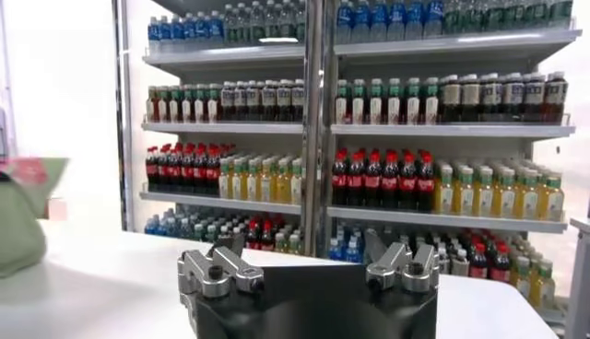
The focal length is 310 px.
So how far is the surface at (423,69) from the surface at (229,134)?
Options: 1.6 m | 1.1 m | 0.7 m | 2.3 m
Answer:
1.1 m
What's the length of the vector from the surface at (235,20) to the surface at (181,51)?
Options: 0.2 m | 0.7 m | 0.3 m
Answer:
0.3 m
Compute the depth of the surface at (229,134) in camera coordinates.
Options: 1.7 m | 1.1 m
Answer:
1.7 m
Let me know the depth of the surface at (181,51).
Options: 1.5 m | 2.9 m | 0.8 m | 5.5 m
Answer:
1.5 m
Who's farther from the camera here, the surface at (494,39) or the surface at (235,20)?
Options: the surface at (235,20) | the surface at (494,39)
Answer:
the surface at (235,20)
